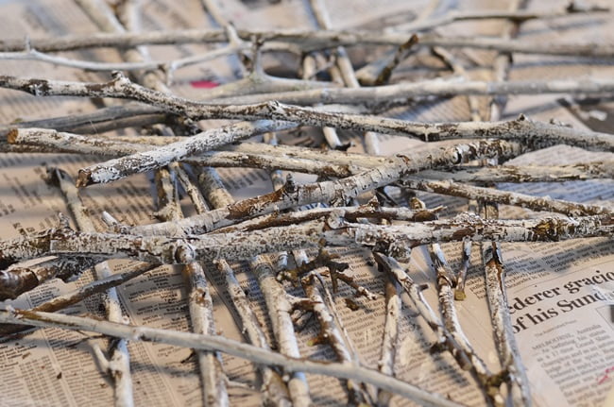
> Estimate the thin stick seen at (506, 197)'s real width, not how big it looks in the image. Answer in a sentence.
I'd say 0.2 inches.
> Edge to edge, how wide is the twig seen at (332, 189)? Tell me briefly.
About 0.4 inches.
> Not the pixel distance, the real one: how far is the thin stick seen at (506, 197) from the twig seen at (332, 189)? Answer in a sentence.
They're about 3.6 inches apart.
